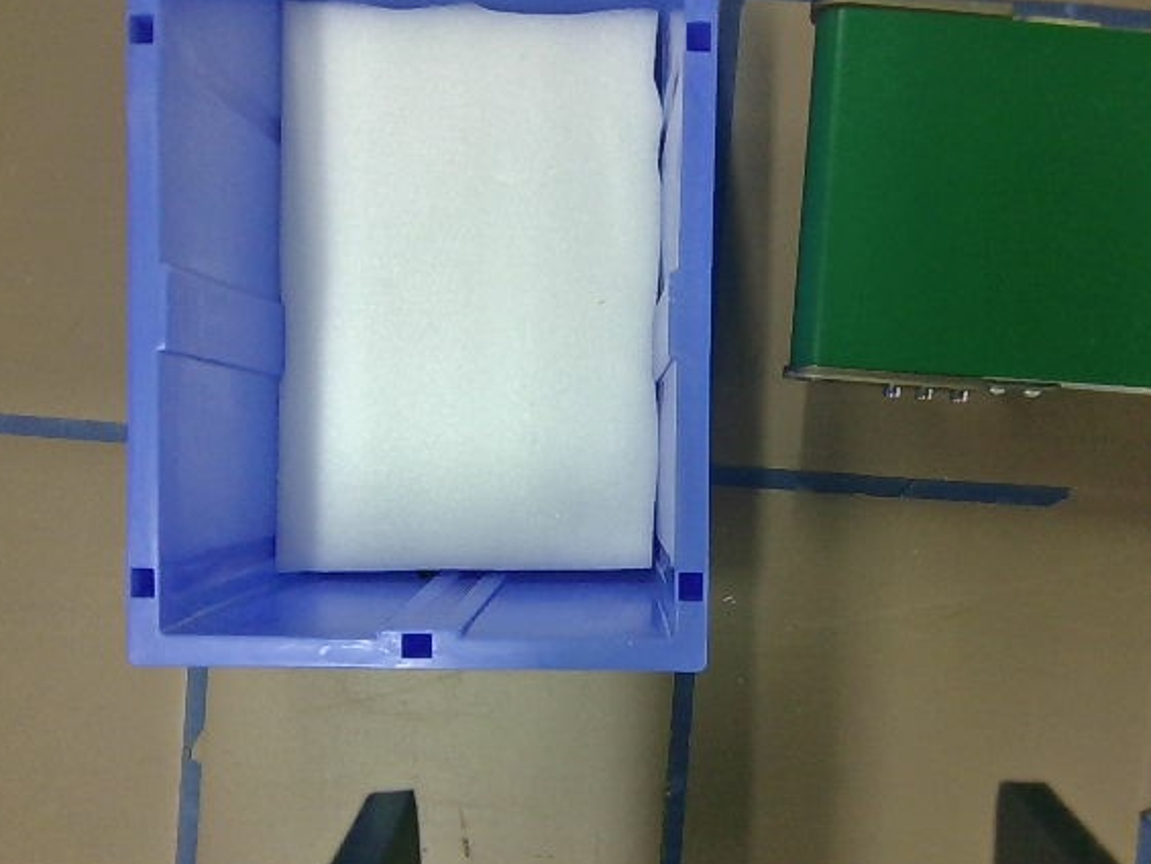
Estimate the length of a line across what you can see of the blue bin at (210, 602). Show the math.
Physical size ≈ 20.3 cm
Edge pixels: (129, 325), (709, 325)
Size in the image = 709 - 129 = 580 px
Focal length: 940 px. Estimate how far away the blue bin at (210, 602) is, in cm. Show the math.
Depth = focal length * physical size / size in the image = 940 * 20.3 / 580 = 32.9 cm
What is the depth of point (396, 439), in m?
0.42
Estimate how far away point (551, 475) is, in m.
0.43
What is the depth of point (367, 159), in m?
0.42
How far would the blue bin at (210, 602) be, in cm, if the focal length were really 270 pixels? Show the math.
Depth = focal length * physical size / size in the image = 270 * 20.3 / 580 = 9.4 cm
